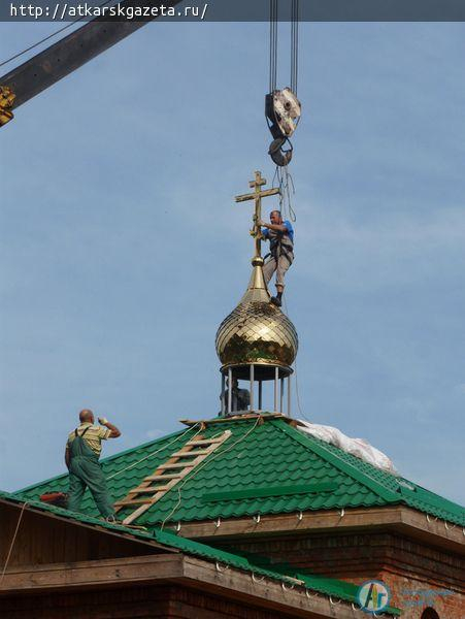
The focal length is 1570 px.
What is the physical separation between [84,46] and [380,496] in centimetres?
760

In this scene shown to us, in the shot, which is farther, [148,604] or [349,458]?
[349,458]

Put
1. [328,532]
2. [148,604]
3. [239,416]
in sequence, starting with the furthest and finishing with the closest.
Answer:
[239,416] > [328,532] > [148,604]

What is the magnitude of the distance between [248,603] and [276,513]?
3.54 m

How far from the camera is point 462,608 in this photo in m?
23.7

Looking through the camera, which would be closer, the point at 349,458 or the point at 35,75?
the point at 35,75

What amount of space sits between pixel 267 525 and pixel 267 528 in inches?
2.4

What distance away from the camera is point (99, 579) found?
59.0ft

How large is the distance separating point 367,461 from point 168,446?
11.0 feet

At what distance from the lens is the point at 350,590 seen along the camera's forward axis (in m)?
21.7

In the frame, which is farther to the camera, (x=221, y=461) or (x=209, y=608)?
(x=221, y=461)

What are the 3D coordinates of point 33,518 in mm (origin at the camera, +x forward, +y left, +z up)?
(18672, 2365, -2482)

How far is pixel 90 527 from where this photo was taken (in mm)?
18109

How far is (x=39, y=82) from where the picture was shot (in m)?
21.5

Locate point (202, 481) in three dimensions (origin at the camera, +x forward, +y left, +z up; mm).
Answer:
(23969, 456, -2619)

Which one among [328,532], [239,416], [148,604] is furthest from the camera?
[239,416]

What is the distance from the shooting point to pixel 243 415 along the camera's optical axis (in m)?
26.5

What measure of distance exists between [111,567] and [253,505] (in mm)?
5201

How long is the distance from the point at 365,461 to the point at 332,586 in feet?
16.3

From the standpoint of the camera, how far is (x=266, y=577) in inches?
736

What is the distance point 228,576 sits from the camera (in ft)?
59.5

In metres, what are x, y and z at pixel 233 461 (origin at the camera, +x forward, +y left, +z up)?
(24.47, -0.02, -2.37)

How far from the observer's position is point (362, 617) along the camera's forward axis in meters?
20.3
